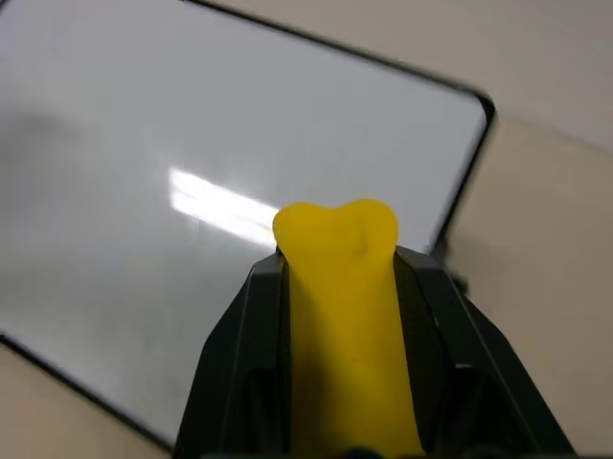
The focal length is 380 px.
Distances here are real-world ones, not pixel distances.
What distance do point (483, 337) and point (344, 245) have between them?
0.126 feet

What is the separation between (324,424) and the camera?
78mm

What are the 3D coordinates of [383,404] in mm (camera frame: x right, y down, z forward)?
(17, 37, 79)

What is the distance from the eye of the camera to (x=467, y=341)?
0.064 metres

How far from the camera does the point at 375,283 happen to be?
9.0 centimetres

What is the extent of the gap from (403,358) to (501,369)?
24mm

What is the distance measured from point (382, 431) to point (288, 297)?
3.3 cm

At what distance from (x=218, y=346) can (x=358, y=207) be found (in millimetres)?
52

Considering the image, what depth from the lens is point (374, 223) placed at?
0.097 metres

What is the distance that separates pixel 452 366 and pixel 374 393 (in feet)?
0.077

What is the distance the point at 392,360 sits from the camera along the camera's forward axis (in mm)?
83

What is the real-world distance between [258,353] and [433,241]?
10.2 cm

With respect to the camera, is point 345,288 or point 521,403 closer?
point 521,403

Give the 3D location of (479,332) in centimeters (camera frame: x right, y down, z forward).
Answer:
(3.1, 1.8, 6.6)

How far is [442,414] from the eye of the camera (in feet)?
0.216

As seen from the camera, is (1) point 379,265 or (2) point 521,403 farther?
(1) point 379,265

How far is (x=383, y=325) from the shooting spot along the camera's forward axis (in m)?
0.086

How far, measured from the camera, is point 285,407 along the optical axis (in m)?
0.066

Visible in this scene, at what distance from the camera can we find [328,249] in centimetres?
9.4

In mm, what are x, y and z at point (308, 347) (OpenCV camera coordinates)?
(2, 27, 85)
